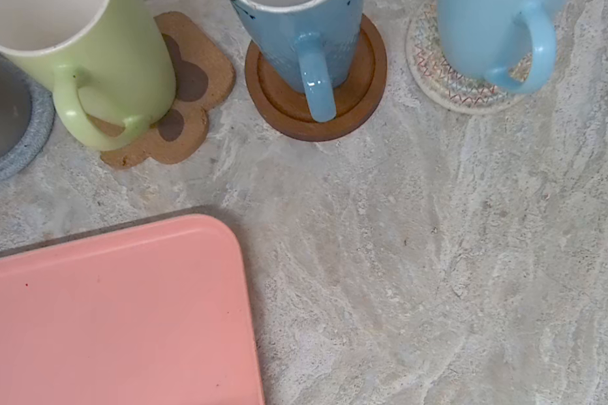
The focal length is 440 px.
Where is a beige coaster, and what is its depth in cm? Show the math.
Pixel: (430, 73)
Opposite edges: (408, 25), (492, 113)
Size in pixels = sqrt((492 - 408)^2 + (113 - 25)^2) = 122 px
Real size ≈ 9.4 cm
Depth = focal length * real size / size in pixels = 440 * 9.4 / 122 = 33.9 cm
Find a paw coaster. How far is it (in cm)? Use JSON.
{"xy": [197, 85], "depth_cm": 34.1}
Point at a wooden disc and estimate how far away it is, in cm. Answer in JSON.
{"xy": [357, 94], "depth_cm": 33.2}
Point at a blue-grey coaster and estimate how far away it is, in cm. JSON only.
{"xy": [31, 140], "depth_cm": 33.8}
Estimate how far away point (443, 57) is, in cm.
33.9
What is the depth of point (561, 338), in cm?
30.0
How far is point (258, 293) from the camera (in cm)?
31.3
